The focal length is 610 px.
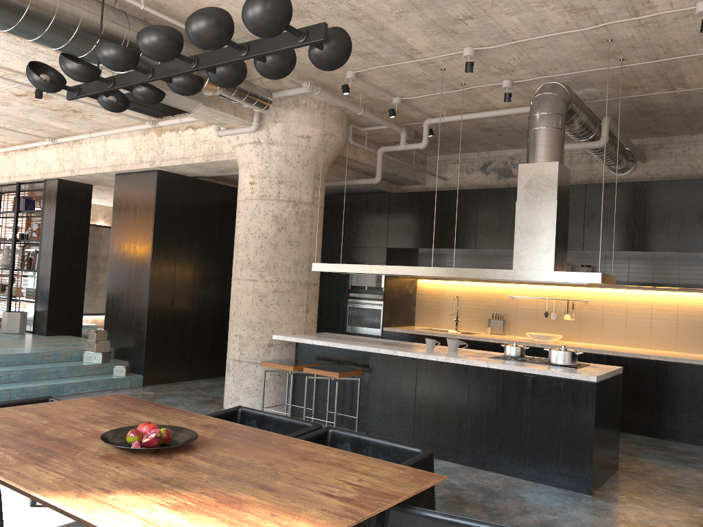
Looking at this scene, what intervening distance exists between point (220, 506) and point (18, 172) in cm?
1017

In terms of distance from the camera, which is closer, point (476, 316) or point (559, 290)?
point (559, 290)

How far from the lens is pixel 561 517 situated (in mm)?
4330

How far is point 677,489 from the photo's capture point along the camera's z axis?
5153 mm

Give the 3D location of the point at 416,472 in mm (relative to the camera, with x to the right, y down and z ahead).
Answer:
(285, 919, 2676)

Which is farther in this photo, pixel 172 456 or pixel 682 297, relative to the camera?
pixel 682 297

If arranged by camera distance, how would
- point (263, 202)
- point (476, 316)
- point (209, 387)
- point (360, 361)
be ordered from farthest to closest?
point (476, 316), point (209, 387), point (263, 202), point (360, 361)

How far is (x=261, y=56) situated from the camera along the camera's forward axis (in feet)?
8.71

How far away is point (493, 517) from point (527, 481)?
3.28ft

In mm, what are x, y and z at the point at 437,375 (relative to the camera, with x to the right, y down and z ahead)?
(805, 1042, 5686)

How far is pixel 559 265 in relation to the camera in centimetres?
554

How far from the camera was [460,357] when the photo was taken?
5.66m

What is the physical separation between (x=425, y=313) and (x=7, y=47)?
274 inches

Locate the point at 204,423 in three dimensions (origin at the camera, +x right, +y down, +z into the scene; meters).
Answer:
(-0.80, 0.88, 3.34)

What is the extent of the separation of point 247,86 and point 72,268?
230 inches

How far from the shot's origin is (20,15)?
13.5 feet

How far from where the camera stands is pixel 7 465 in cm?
244

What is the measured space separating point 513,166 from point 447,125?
1.64 metres

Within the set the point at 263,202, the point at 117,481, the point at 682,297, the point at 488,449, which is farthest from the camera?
the point at 682,297

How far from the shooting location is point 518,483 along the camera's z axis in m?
5.06

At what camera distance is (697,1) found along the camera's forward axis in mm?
4465

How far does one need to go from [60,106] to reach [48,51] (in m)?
3.23

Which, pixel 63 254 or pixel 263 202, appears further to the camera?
pixel 63 254
